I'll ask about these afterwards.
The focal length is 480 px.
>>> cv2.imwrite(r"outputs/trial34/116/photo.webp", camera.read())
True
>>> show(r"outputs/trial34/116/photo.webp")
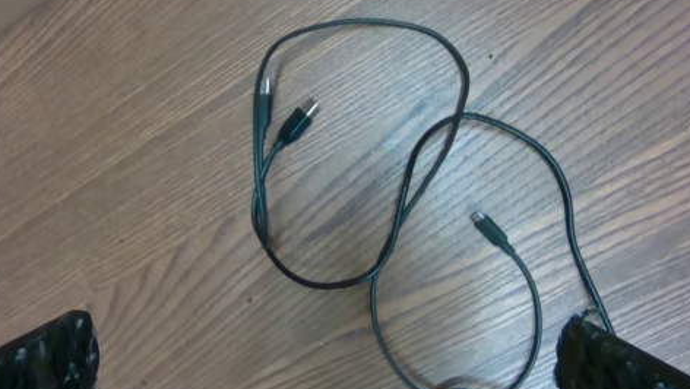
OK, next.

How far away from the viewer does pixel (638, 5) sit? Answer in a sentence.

From the viewpoint of this photo, pixel (638, 5) is 35 cm away.

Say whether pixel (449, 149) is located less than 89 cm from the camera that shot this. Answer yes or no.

yes

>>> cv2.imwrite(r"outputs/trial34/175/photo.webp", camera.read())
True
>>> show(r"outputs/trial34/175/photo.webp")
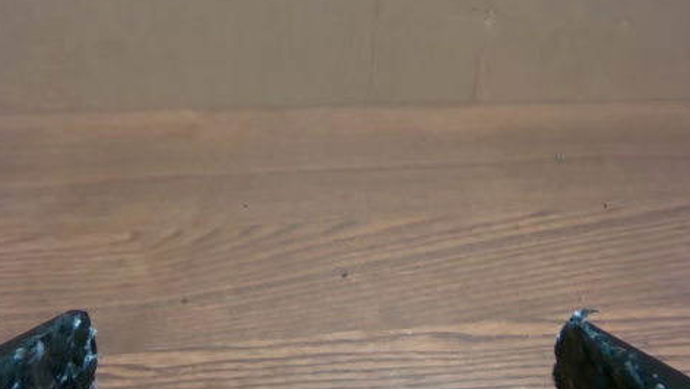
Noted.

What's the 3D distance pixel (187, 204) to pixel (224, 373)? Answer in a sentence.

The actual distance between pixel (187, 204) and pixel (224, 373) is close to 18 cm.

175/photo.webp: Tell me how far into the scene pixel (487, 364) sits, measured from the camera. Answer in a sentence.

The distance from the camera to pixel (487, 364) is 30 cm.

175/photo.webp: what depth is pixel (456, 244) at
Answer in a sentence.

The range from the camera to pixel (456, 244) is 39 cm.

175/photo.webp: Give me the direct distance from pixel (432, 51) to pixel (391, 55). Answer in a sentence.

A string stretched from pixel (432, 51) to pixel (391, 55) would measure 5 cm.

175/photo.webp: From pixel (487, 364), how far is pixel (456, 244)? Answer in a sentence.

The distance separating pixel (487, 364) and pixel (456, 244) is roughly 11 cm.

